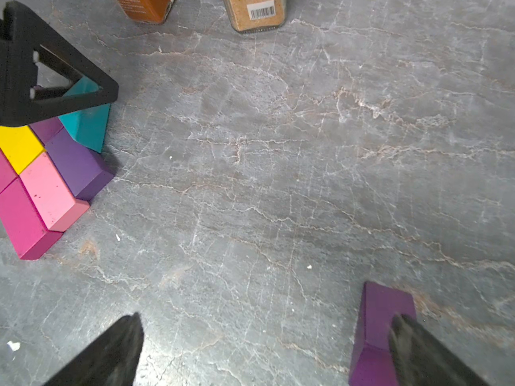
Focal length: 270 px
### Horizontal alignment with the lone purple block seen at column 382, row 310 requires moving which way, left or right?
I'm going with right.

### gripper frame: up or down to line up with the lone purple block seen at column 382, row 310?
The gripper should go down.

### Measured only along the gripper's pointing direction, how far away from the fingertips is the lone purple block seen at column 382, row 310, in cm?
4.6cm more.

